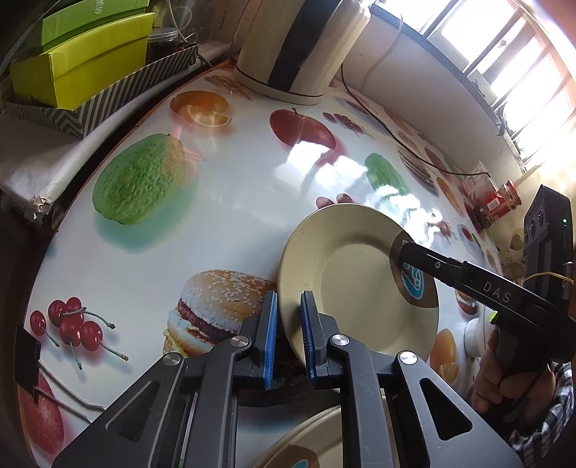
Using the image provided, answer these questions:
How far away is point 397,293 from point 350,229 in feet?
0.220

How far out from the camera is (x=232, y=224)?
5.87 inches

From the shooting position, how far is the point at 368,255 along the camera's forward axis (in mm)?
164

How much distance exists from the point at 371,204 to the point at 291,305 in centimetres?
14.7

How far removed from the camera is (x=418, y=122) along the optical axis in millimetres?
433

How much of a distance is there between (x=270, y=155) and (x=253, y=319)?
149 millimetres

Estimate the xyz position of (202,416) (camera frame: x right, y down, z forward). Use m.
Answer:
(-0.022, 0.046, 0.041)

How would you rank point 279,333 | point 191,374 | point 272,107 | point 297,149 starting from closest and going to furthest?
point 191,374
point 279,333
point 297,149
point 272,107

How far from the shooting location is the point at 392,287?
0.162 meters

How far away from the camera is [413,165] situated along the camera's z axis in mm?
321

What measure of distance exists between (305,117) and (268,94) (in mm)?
59

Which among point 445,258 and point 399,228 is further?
point 399,228

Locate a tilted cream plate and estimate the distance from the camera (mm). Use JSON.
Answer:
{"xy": [346, 274], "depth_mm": 152}

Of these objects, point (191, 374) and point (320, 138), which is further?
point (320, 138)

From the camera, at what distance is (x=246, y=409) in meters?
0.101

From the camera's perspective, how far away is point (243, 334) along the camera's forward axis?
0.275ft

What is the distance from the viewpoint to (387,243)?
0.171 meters

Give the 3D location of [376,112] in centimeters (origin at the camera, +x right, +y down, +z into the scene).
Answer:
(18.7, -26.7, 37.6)
